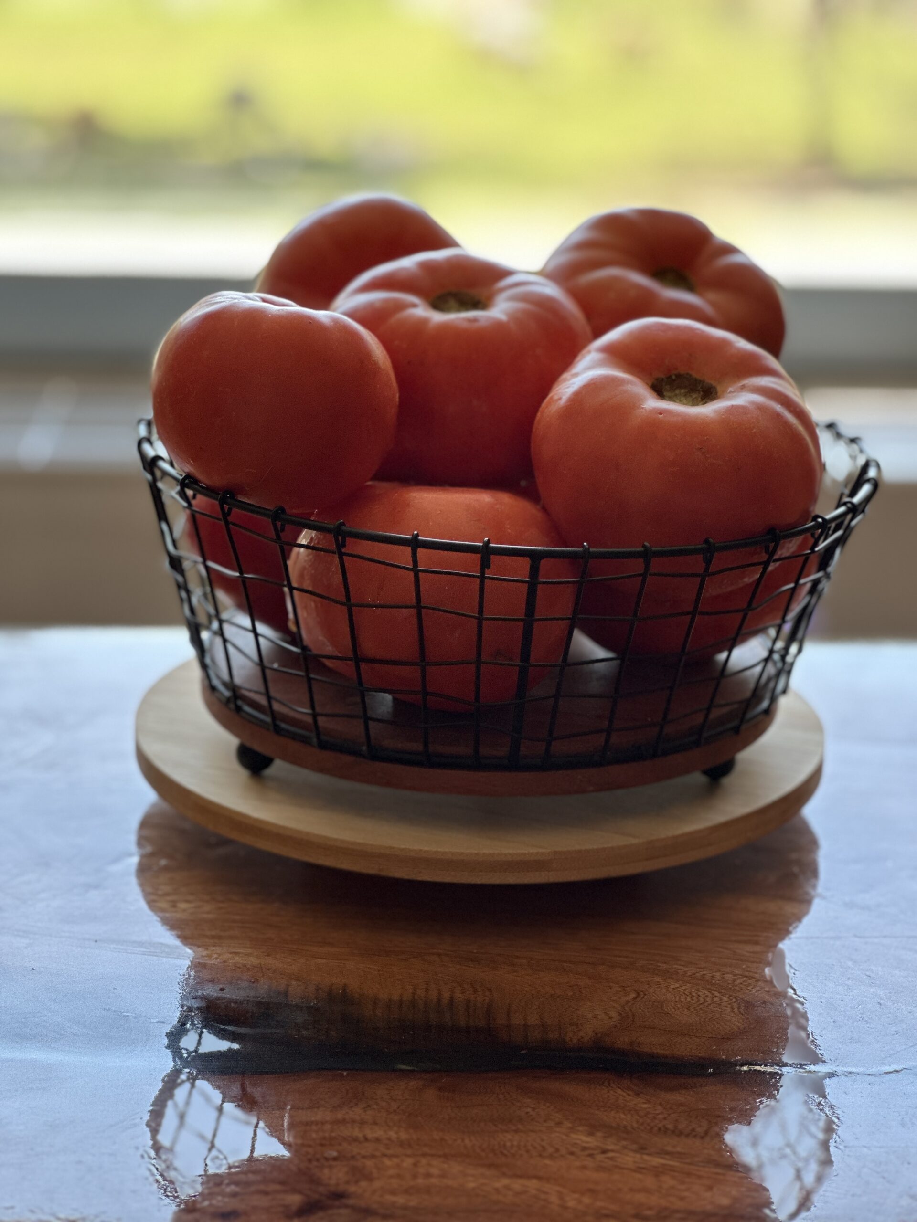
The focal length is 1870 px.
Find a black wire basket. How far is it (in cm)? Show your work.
Position in the image: (500, 622)
Endpoints: (188, 628), (806, 628)
Size in pixels = 806 − 188 = 618 px
True size ≈ 21.7 cm
Distance = focal length × true size / size in pixels = 1870 × 21.7 / 618 = 65.7 cm
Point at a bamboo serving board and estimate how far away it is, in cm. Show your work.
Position in the image: (470, 817)
Endpoints: (147, 779), (787, 817)
Size in pixels = √((787 − 147)² + (817 − 779)²) = 641 px
True size ≈ 22.7 cm
Distance = focal length × true size / size in pixels = 1870 × 22.7 / 641 = 66.2 cm
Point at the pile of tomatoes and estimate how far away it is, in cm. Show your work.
Position in the image: (490, 435)
Endpoints: (158, 430), (818, 445)
Size in pixels = √((818 − 158)² + (445 − 430)²) = 660 px
True size ≈ 22.8 cm
Distance = focal length × true size / size in pixels = 1870 × 22.8 / 660 = 64.6 cm
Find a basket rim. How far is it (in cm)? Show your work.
Position in the image: (528, 551)
Endpoints: (143, 466), (858, 515)
Size in pixels = √((858 − 143)² + (515 − 466)²) = 717 px
True size ≈ 24.3 cm
Distance = focal length × true size / size in pixels = 1870 × 24.3 / 717 = 63.4 cm
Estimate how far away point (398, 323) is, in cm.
67.2
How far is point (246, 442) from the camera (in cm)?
62.4
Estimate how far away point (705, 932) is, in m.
0.64
